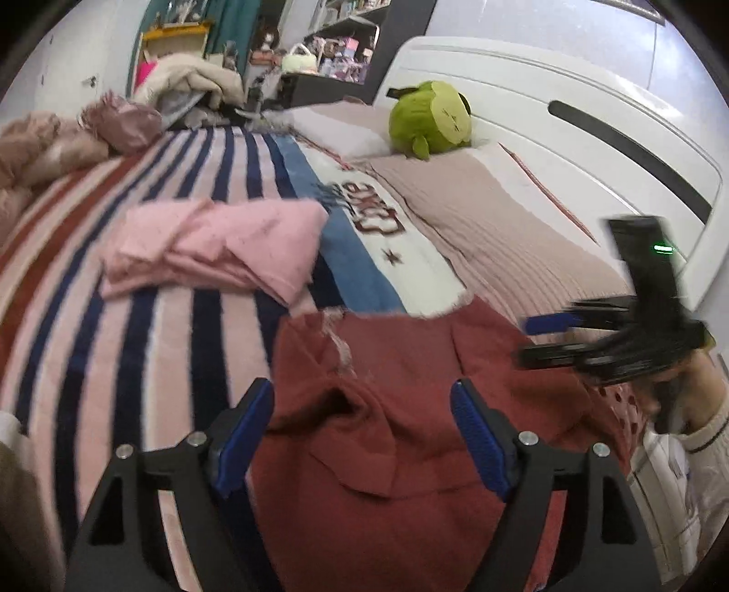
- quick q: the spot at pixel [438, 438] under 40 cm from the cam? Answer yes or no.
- Yes
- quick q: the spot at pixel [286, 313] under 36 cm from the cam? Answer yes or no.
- Yes
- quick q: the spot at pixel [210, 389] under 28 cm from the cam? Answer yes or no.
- Yes
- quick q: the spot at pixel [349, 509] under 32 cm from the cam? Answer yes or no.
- Yes
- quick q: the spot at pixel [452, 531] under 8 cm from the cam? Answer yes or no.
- No
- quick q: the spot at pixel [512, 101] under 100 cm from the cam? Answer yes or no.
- Yes
